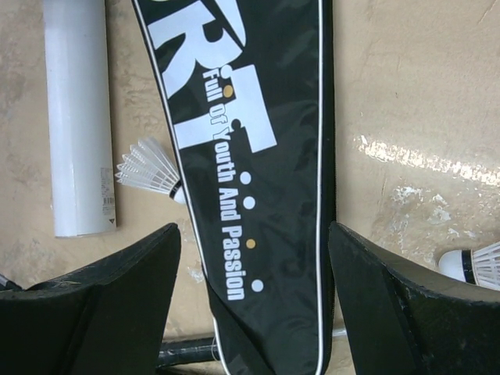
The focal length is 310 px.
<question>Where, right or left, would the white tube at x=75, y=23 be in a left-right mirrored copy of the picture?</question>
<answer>right</answer>
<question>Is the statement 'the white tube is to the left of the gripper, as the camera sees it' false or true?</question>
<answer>true</answer>
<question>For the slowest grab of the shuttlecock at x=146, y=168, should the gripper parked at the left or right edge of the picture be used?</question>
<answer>right</answer>
